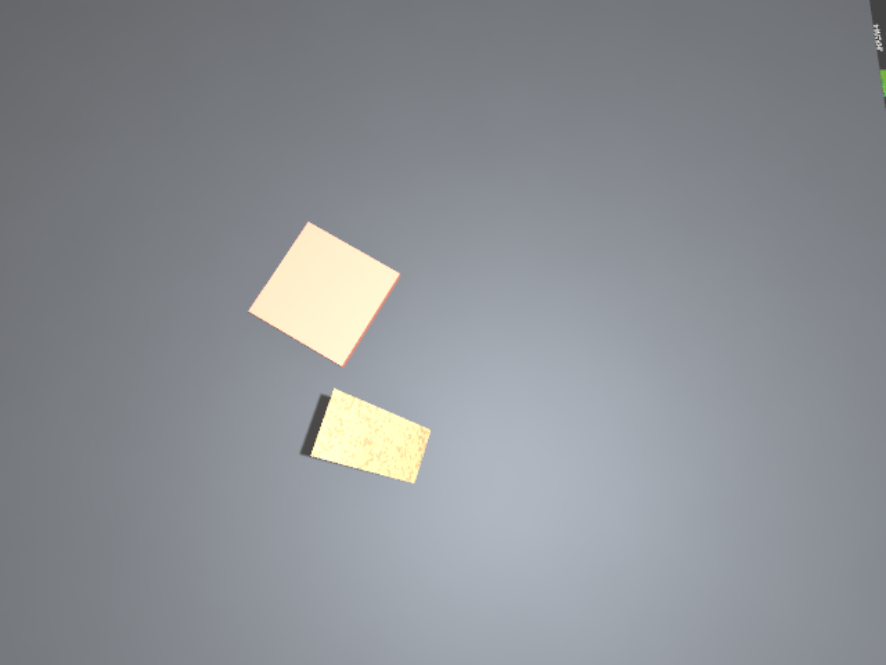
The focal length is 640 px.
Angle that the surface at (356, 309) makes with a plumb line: 90 deg
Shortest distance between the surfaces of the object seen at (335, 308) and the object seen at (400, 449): 3.2 cm
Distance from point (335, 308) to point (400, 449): 12.2 cm
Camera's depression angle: 78 deg
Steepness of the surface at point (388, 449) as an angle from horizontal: 61 deg
